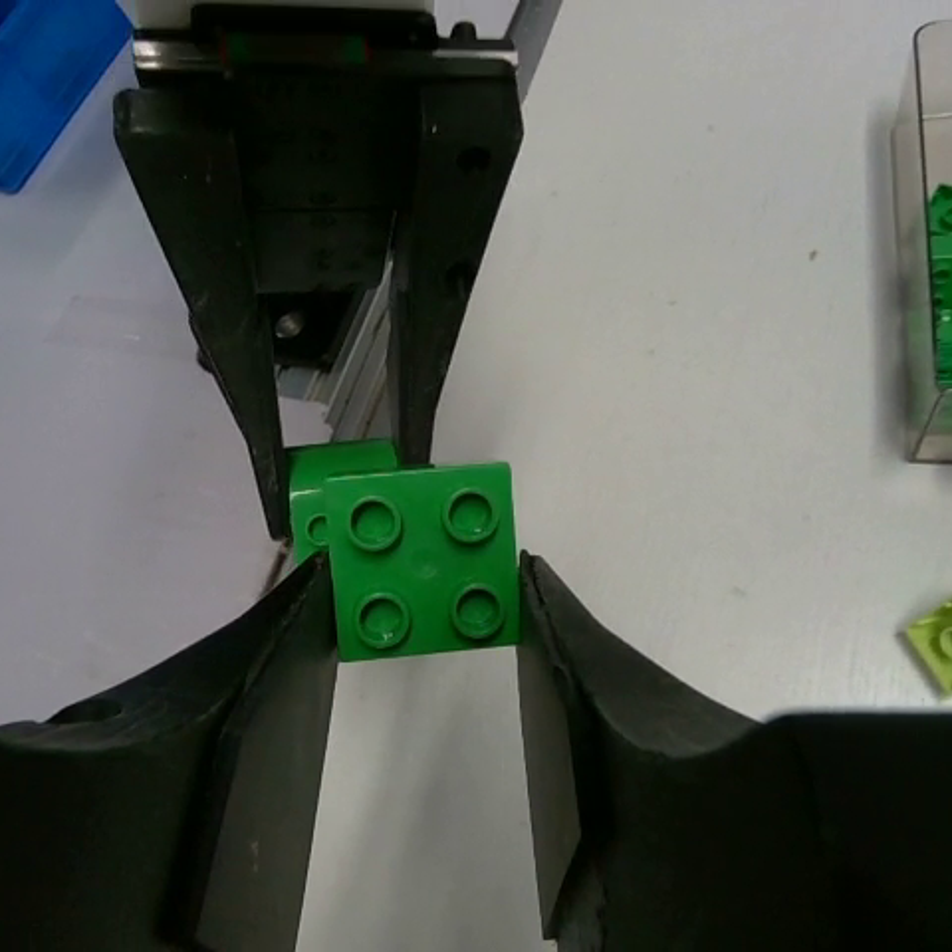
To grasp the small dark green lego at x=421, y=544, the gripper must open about 0.031 metres.
